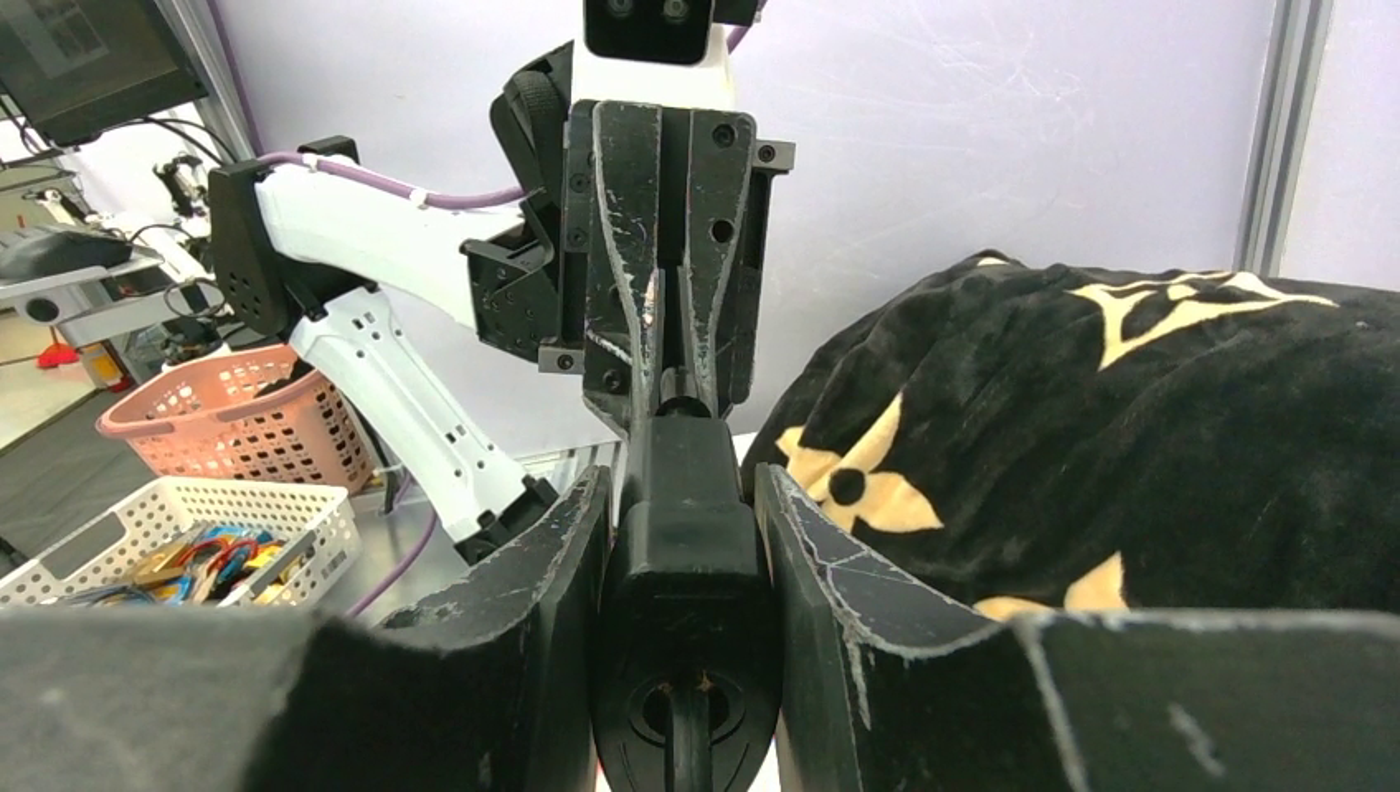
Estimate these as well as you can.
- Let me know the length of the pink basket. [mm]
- 298 mm.
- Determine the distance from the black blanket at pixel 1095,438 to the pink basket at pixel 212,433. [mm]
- 897 mm.
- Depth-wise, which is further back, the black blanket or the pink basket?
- The pink basket.
